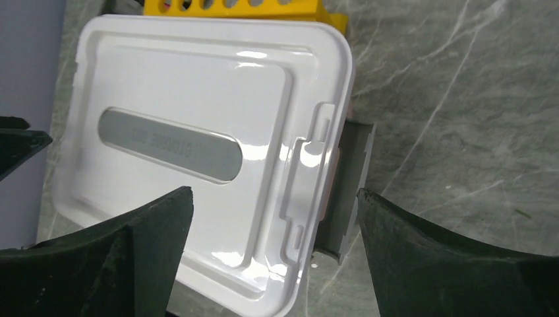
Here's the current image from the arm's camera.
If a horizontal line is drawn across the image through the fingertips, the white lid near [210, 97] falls above it.
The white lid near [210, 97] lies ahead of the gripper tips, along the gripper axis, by 9.6 cm.
